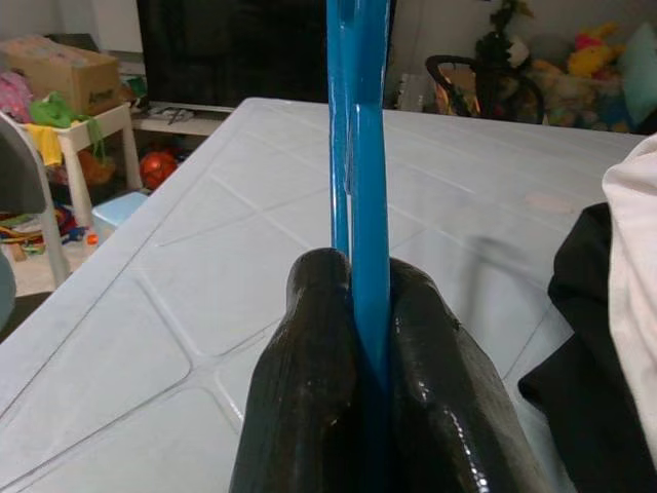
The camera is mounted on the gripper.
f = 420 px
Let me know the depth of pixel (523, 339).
Roughly 23.9 cm.
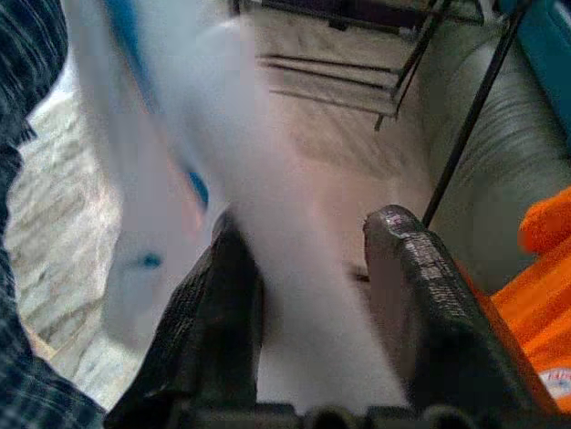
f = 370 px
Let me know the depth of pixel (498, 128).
Roughly 67.9 cm.
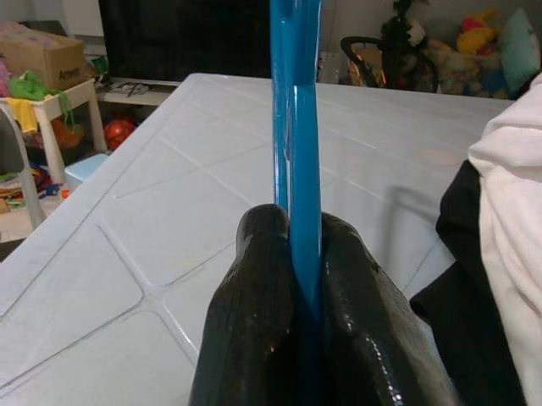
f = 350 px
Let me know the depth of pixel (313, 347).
Roughly 6.3 cm.
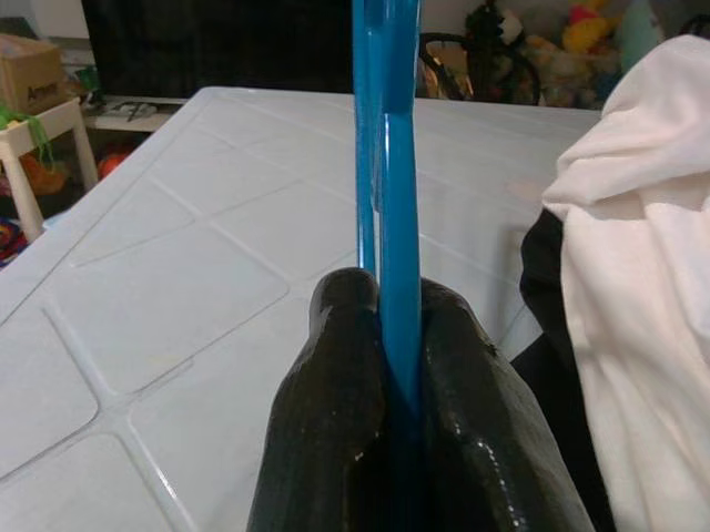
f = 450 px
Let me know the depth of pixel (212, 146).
Roughly 46.3 cm.
